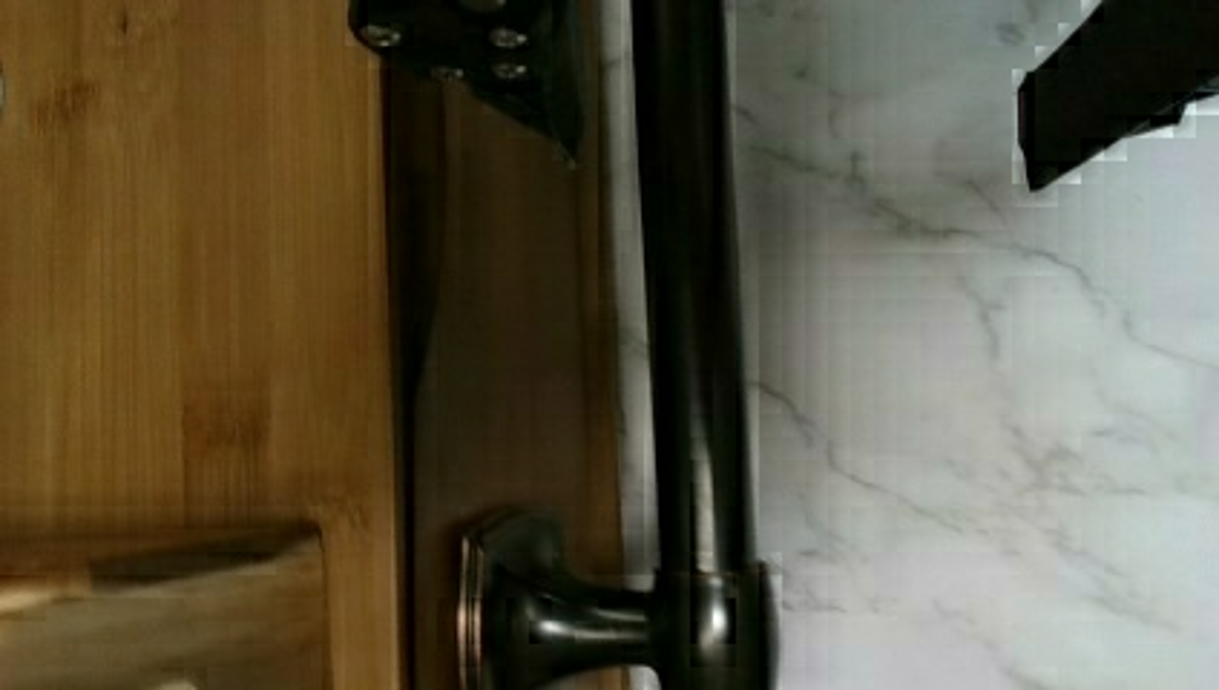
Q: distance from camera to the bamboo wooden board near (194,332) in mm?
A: 180 millimeters
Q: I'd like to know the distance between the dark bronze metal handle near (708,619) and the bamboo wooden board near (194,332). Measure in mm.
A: 120 millimeters
